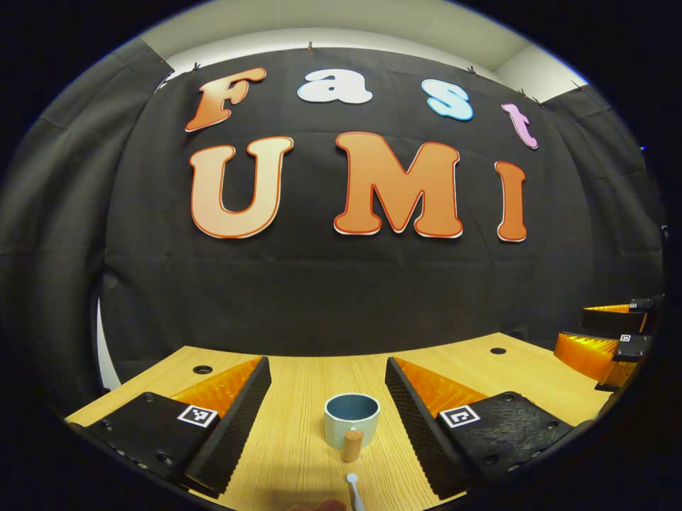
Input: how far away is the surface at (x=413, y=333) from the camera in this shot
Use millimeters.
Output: ~616 millimeters
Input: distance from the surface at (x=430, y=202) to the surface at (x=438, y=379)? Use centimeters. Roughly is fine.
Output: ~56 centimeters
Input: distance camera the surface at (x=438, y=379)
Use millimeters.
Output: ~100 millimeters
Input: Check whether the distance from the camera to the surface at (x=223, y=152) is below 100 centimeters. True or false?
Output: true
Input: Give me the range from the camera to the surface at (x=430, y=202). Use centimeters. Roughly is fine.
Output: ~58 centimeters
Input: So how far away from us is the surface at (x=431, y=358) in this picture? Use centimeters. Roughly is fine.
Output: ~50 centimeters
